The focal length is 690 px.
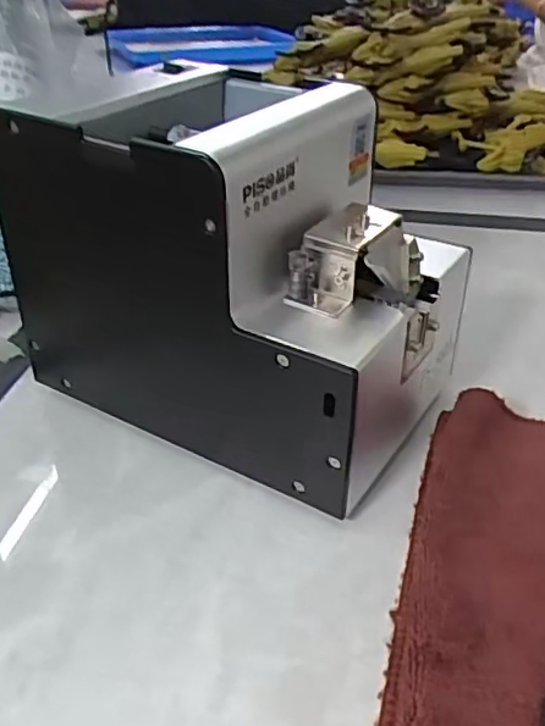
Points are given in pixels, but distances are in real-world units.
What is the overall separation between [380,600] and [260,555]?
5.0 cm

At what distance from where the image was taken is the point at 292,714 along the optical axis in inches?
8.85

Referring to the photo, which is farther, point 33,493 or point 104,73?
point 104,73

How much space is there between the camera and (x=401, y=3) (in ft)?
2.71

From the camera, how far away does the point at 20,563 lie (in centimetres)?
27.8

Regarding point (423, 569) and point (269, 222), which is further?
point (269, 222)

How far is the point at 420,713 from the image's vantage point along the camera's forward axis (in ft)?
0.68

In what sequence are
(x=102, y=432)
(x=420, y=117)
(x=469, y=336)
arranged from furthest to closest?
1. (x=420, y=117)
2. (x=469, y=336)
3. (x=102, y=432)

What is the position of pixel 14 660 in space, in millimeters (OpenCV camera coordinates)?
(-89, 103, 243)

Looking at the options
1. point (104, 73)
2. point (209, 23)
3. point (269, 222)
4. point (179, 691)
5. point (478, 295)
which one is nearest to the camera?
point (179, 691)

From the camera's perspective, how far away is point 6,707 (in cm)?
22.9

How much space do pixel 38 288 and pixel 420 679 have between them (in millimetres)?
236

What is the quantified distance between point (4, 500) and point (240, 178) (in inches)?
6.88

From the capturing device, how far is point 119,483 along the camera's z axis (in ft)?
1.03

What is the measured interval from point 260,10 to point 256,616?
1.23m

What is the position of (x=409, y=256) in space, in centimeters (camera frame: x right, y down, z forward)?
(6.0, -4.6, 29.9)

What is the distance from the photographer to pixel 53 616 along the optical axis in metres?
0.26

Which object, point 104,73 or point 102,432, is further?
point 104,73

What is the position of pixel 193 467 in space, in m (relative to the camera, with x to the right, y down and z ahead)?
(-0.036, 0.048, 0.316)

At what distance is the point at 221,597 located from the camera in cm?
26.4

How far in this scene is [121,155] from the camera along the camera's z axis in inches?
10.10

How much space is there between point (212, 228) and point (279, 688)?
16.0cm

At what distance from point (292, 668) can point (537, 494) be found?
4.91 inches
